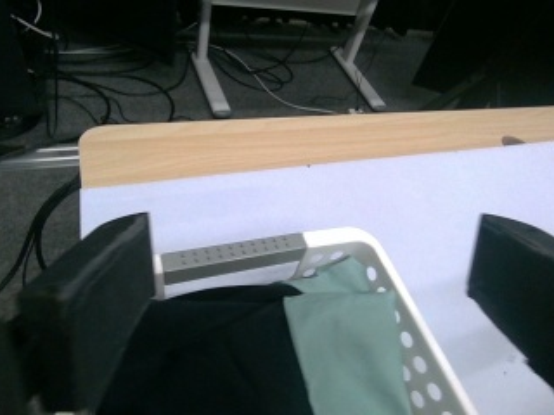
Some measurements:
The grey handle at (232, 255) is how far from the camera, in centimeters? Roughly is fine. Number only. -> 20
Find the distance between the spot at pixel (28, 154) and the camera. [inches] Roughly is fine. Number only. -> 45
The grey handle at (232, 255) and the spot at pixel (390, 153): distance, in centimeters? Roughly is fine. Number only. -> 31
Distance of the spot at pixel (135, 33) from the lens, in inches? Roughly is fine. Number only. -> 54
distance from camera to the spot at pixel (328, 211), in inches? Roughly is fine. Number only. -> 13
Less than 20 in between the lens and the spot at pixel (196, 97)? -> nope
